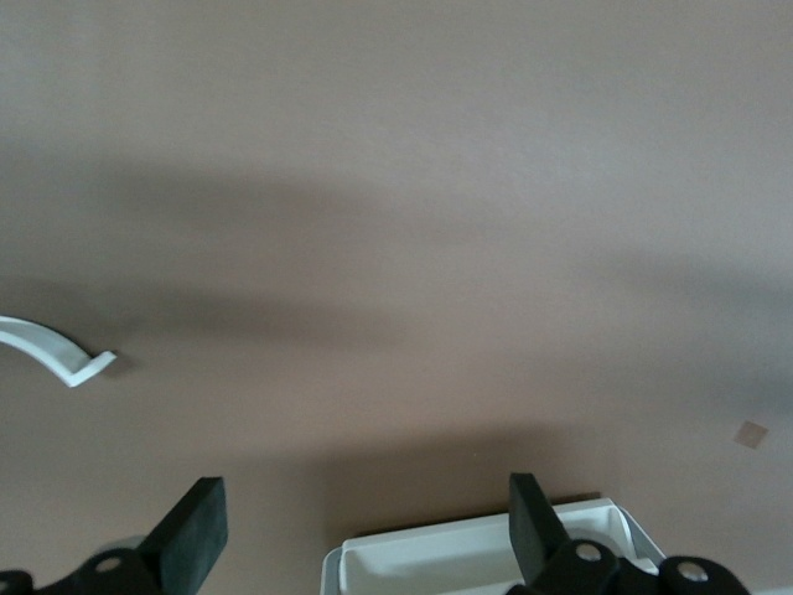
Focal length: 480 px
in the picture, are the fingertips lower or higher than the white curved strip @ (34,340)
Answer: Lower.
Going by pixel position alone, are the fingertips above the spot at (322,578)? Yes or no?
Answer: Yes.
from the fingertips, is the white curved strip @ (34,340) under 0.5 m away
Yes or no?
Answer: Yes.
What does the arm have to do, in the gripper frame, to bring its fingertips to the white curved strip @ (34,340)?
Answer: Left by 0.248 m, up by 0.021 m and forward by 0.172 m.
